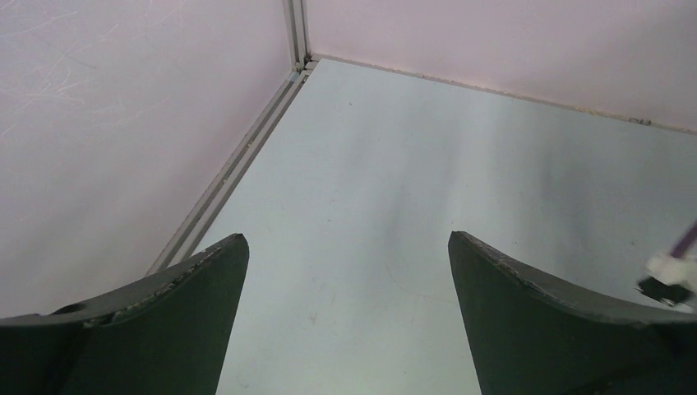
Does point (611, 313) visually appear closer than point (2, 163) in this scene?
Yes

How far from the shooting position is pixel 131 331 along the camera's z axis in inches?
2.81

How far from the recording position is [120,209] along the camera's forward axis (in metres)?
0.40

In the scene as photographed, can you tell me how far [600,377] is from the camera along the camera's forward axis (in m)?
0.06

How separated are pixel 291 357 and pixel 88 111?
315mm

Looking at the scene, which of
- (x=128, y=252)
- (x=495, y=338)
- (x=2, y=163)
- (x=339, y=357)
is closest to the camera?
(x=495, y=338)

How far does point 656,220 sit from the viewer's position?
1.534 ft

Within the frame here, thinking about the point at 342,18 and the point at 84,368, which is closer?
the point at 84,368

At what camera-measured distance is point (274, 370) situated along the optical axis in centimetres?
35.9

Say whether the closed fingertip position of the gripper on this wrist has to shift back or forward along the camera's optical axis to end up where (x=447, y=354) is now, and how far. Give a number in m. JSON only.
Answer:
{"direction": "forward", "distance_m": 0.220}

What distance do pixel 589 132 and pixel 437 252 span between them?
0.35 metres

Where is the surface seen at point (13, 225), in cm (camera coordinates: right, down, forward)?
(-29.0, 2.4, 30.1)

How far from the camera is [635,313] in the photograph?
6.4 centimetres

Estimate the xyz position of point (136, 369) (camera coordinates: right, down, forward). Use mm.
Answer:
(-45, 36, 73)

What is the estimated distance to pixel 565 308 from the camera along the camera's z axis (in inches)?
2.78

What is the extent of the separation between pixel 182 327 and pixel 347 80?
60.1 centimetres

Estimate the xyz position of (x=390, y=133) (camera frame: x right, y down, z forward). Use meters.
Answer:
(0.061, -0.101, 0.559)

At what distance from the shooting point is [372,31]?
0.63 m

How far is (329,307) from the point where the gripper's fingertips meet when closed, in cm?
27.1

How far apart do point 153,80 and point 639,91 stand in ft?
2.32

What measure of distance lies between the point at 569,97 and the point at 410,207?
1.215ft

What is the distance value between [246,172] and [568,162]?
484 mm

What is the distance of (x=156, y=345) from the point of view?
0.264ft

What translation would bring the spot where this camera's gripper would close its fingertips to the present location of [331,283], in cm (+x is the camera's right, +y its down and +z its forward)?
(-2.1, 8.1, 26.5)

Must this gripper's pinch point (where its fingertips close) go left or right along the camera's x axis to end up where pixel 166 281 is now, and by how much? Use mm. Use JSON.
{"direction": "left", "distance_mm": 47}

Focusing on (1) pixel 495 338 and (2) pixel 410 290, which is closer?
(1) pixel 495 338

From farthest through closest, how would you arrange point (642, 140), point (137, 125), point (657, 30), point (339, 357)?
point (642, 140)
point (657, 30)
point (137, 125)
point (339, 357)
